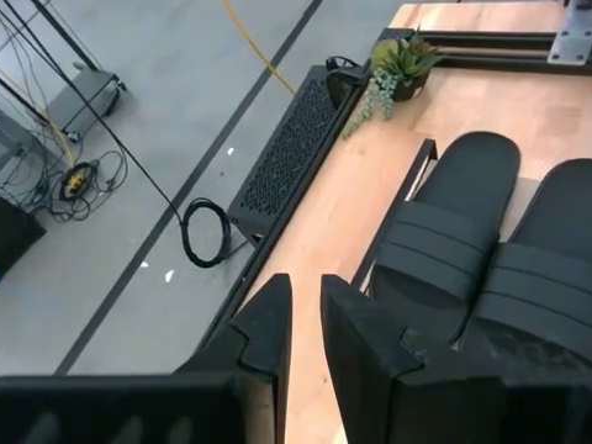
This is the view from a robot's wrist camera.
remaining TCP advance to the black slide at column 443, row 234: 22.2cm.
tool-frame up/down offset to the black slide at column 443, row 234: 6.9cm down.
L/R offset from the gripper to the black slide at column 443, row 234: 13.6cm right.
